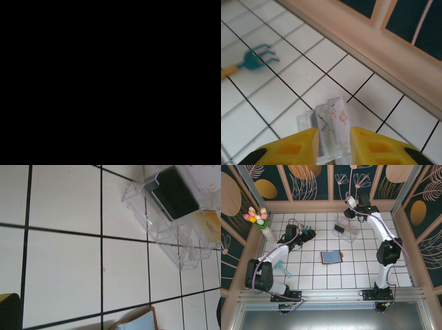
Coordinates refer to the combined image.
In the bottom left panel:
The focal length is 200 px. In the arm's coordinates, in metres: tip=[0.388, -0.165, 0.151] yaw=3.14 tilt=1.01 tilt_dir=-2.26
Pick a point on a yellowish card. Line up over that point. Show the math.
Yellowish card: at (215, 228)
Where the gripper would land: (13, 291)
Gap right in the picture ≈ 0.289 m
Gap up in the picture ≈ 0.097 m
Picture right, in the arm's axes = (cos(yaw), sin(yaw)) = (cos(3.14), sin(3.14)) = (-1.000, 0.002)
Picture up, in the arm's axes = (-sin(yaw), cos(yaw)) = (-0.002, -1.000)
Move = gap right × picture right + gap up × picture up = 0.289 × (-1.000, 0.002) + 0.097 × (-0.002, -1.000) = (-0.289, -0.096) m
New position = tip + move = (0.388, -0.165) + (-0.289, -0.096) = (0.099, -0.261) m
Length of the move = √((-0.289)² + (-0.096)²) = 0.305 m
Lined up already (within 0.02 m)? 0.305 ≥ 0.02, so no
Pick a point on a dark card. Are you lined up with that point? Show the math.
Dark card: at (174, 193)
Where the gripper would land: (13, 291)
Gap right in the picture ≈ 0.189 m
Gap up in the picture ≈ 0.137 m
Picture right, in the arm's axes = (cos(yaw), sin(yaw)) = (cos(3.14), sin(3.14)) = (-1.000, 0.002)
Picture up, in the arm's axes = (-sin(yaw), cos(yaw)) = (-0.002, -1.000)
Move = gap right × picture right + gap up × picture up = 0.189 × (-1.000, 0.002) + 0.137 × (-0.002, -1.000) = (-0.189, -0.137) m
New position = tip + move = (0.388, -0.165) + (-0.189, -0.137) = (0.199, -0.302) m
Length of the move = √((-0.189)² + (-0.137)²) = 0.233 m
Lined up (within 0.02 m)? 0.233 ≥ 0.02, so no
